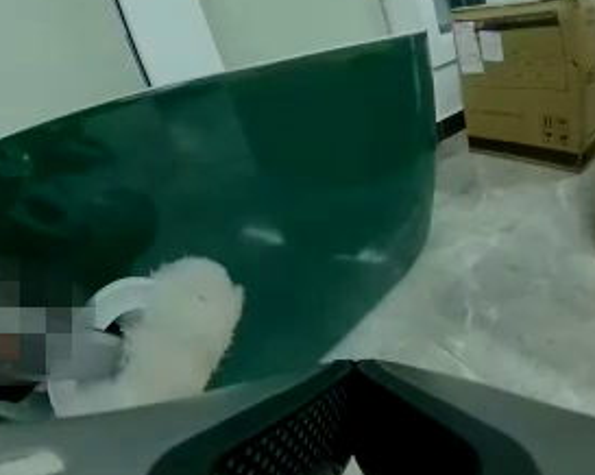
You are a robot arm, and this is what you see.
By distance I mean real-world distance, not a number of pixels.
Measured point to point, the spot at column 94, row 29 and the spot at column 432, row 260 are 1185 mm apart.
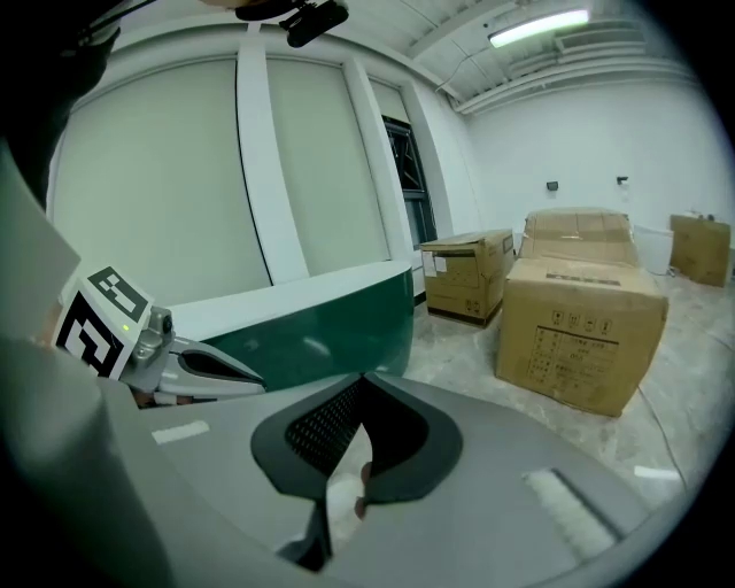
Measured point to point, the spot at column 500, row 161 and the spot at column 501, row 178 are 271 mm apart.
